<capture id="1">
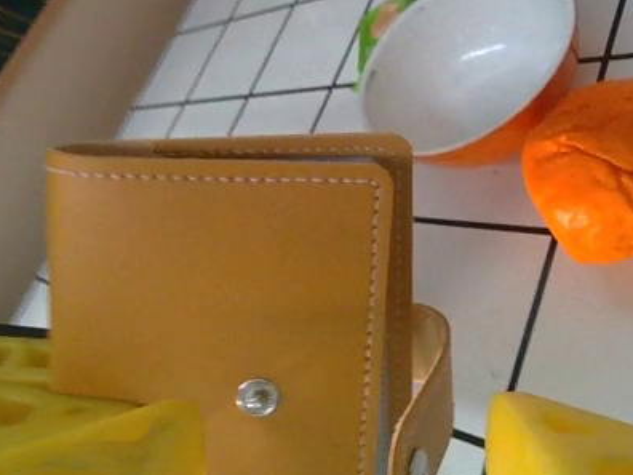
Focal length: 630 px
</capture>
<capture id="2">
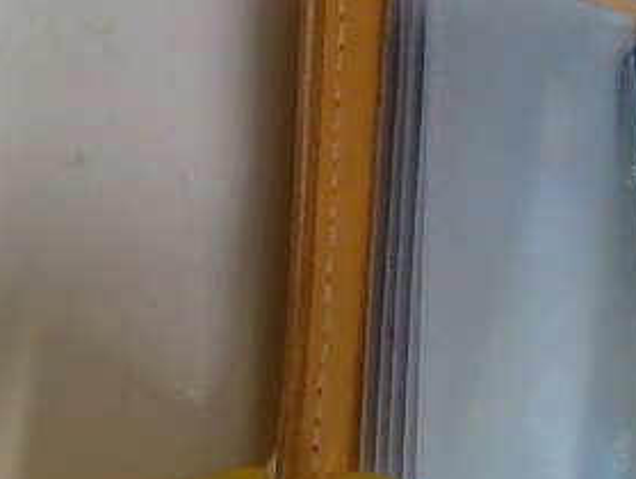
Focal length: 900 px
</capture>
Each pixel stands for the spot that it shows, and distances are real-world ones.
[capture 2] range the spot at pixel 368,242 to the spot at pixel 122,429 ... 31 millimetres
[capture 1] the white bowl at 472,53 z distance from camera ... 340 millimetres
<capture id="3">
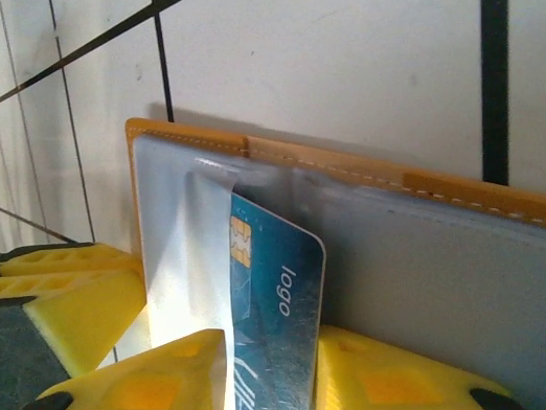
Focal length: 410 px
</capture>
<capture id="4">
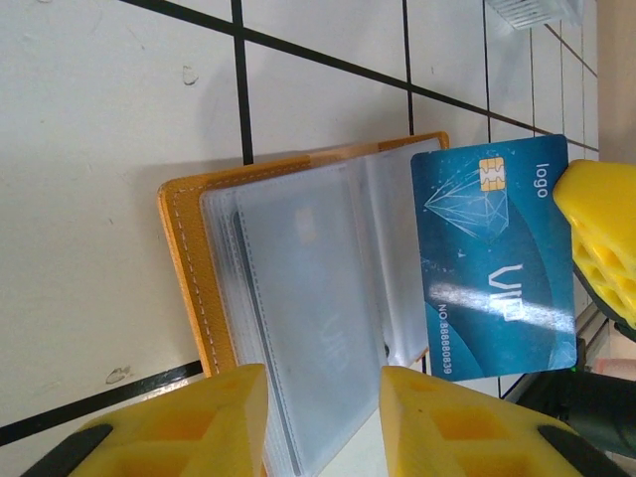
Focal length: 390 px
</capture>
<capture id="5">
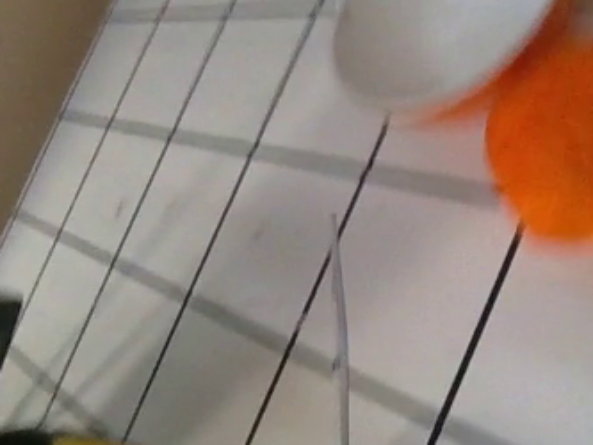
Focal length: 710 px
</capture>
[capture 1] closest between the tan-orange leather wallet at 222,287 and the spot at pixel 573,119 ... the tan-orange leather wallet at 222,287
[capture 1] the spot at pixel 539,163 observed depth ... 240 millimetres
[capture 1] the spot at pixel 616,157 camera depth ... 219 millimetres
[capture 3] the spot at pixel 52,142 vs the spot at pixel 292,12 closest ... the spot at pixel 292,12
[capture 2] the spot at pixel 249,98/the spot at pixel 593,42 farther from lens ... the spot at pixel 593,42
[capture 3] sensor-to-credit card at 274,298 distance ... 89 millimetres
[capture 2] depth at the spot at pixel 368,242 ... 96 millimetres
